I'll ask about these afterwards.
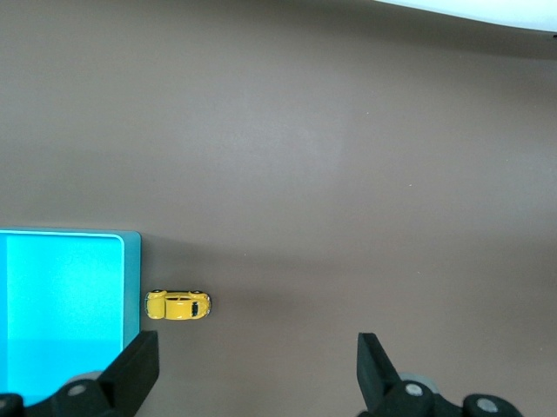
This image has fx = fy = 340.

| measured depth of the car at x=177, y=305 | 0.578 meters. |
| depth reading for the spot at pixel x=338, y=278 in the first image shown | 0.628 meters. |
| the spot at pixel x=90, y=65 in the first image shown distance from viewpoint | 0.568 meters. |
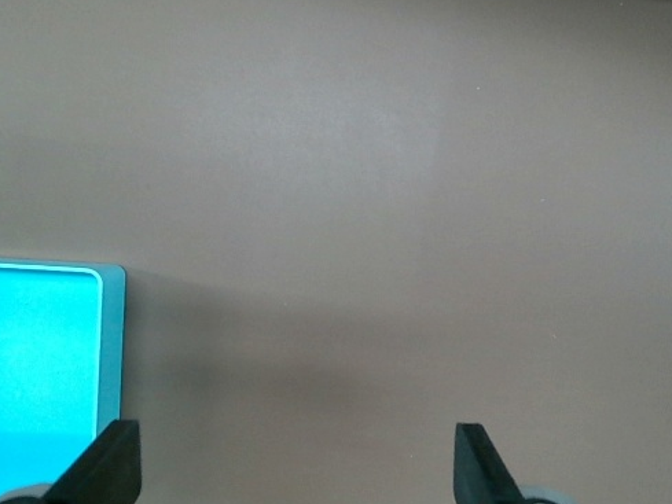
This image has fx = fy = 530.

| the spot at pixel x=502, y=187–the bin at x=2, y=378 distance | 0.620 meters. |
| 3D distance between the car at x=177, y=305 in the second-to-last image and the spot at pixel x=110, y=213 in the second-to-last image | 0.201 meters. |
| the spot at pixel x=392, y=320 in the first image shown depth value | 0.641 meters. |
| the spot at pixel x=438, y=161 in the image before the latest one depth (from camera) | 0.626 meters. |
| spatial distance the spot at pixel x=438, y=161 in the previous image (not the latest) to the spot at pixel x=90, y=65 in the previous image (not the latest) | 0.638 meters. |
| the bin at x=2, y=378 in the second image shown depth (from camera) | 0.606 meters. |
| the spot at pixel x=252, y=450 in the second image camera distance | 0.637 meters. |
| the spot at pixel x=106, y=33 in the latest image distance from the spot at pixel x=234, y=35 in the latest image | 0.142 meters. |
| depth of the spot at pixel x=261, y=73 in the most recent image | 0.599 meters. |
